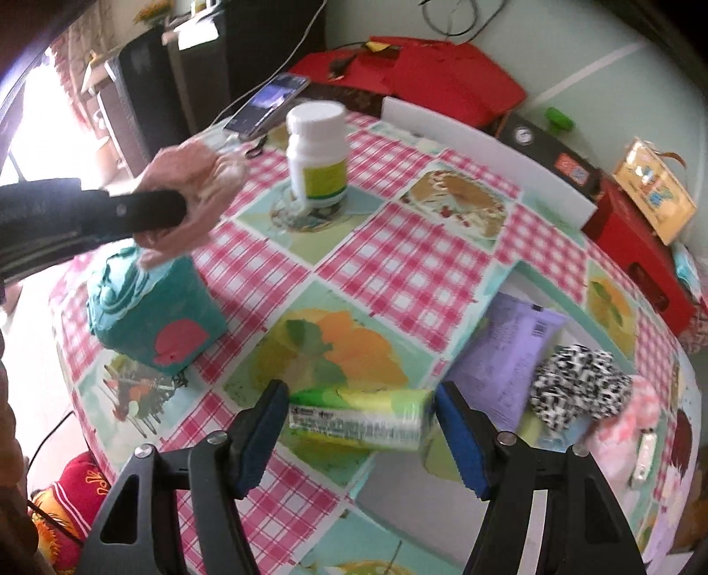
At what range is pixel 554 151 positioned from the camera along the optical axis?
0.913ft

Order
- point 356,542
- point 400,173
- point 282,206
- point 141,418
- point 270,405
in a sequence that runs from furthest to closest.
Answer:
point 400,173 → point 282,206 → point 141,418 → point 356,542 → point 270,405

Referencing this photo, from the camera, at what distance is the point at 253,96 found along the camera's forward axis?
334mm

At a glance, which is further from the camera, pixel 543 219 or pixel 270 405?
pixel 543 219

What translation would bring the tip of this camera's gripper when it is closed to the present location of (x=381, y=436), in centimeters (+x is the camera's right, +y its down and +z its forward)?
(0.8, 1.2, -3.0)

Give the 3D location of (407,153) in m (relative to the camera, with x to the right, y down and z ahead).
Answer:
(0.065, -0.213, 0.317)

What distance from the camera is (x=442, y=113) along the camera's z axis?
0.345 metres

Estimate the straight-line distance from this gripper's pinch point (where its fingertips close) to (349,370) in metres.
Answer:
0.058

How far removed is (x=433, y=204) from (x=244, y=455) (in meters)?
0.285

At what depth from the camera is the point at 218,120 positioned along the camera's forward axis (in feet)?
1.334

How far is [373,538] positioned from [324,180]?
289 mm

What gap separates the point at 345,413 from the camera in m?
0.104

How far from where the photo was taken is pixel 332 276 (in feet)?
0.730

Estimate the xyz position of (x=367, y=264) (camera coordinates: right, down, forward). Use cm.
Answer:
(0.7, -4.0, 23.0)

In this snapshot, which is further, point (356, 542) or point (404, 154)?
point (404, 154)

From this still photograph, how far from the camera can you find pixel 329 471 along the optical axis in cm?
15.5

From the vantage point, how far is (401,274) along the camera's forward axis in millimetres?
227

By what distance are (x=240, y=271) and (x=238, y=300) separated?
29 mm

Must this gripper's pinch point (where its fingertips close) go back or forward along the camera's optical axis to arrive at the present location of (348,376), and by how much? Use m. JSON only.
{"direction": "forward", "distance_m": 0.055}

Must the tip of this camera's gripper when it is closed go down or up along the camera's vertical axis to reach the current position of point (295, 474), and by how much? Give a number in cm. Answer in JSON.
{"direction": "down", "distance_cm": 7.0}

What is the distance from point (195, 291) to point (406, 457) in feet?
0.544

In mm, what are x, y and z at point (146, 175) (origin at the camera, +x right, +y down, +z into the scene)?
(-98, -63, 84)

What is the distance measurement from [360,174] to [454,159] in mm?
142

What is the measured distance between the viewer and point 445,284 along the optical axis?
225 millimetres

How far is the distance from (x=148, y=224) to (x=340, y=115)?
17.4cm

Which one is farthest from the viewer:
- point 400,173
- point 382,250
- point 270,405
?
point 400,173

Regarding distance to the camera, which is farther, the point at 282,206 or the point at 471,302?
the point at 282,206
